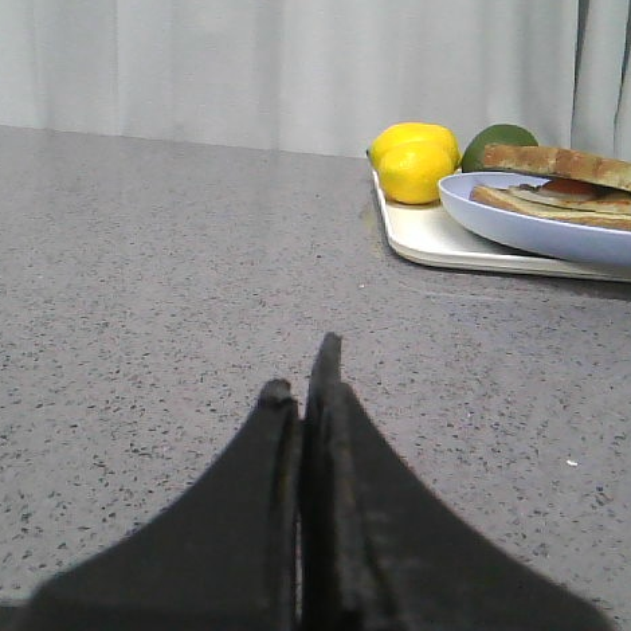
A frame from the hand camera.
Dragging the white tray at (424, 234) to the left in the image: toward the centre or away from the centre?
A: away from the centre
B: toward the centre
B
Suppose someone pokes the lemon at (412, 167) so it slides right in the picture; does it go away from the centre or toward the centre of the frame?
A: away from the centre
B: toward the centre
A
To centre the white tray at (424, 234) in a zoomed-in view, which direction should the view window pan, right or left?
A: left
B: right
B
